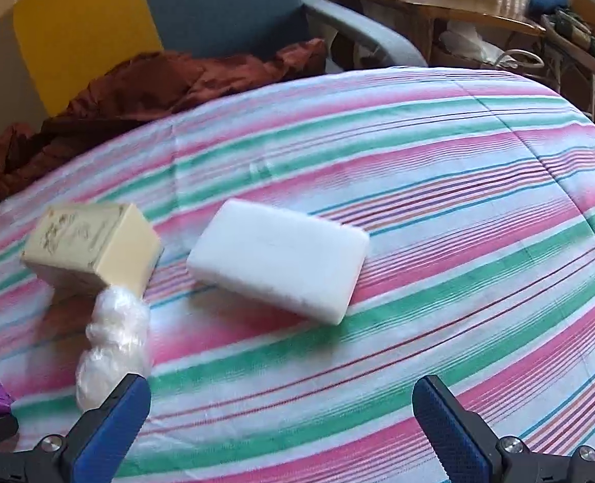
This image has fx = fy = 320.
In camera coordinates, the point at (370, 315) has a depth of 16.8 cm.
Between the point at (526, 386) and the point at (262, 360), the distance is 15.3 cm.
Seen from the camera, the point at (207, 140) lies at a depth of 28.1 cm.
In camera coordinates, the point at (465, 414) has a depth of 7.5 cm.
